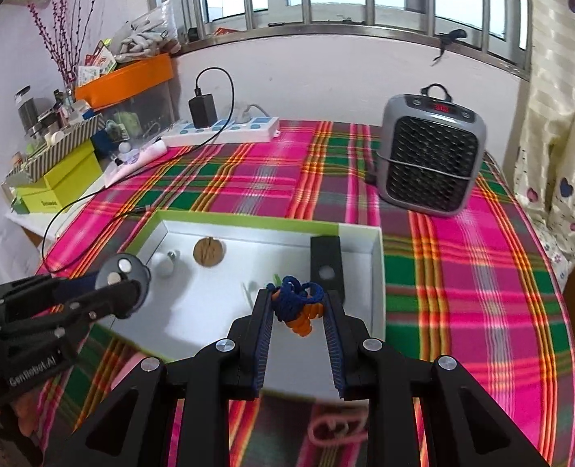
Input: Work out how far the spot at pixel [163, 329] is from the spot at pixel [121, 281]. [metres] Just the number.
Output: 0.074
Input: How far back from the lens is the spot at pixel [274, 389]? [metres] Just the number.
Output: 0.154
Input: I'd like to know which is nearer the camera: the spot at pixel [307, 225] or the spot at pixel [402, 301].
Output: spot at pixel [402, 301]
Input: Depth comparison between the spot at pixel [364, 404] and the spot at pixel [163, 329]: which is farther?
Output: spot at pixel [163, 329]
